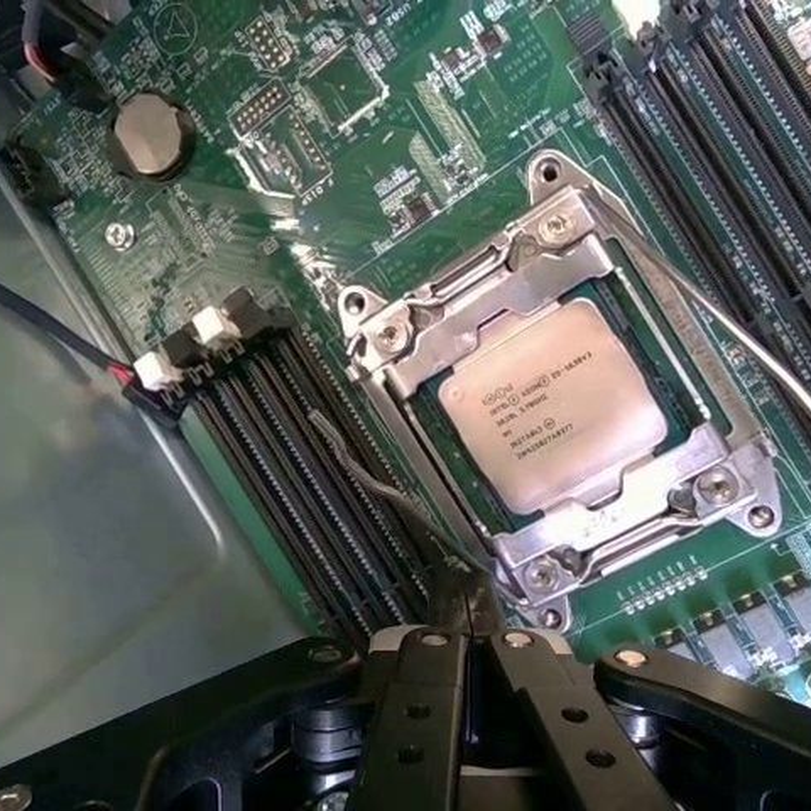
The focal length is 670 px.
<question>In the real world, how wide is the cpu, in cm? Reply in plain English.</question>
<answer>My estimate is 4.3 centimeters.</answer>
<question>From the cpu at x=549, y=404, how far is the black-framed metal socket at x=588, y=228, in cm? Reply in plain English.</question>
<answer>Straight line: 4.0 centimeters.</answer>
<question>I'd like to know which is nearer the camera: the coin battery or the black-framed metal socket. Reply in plain English.</question>
<answer>Going with the black-framed metal socket.</answer>
